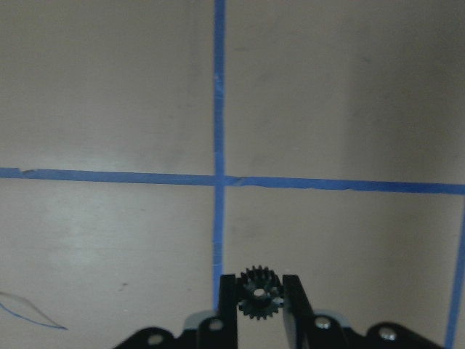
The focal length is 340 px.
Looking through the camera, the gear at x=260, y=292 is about 15 cm away.
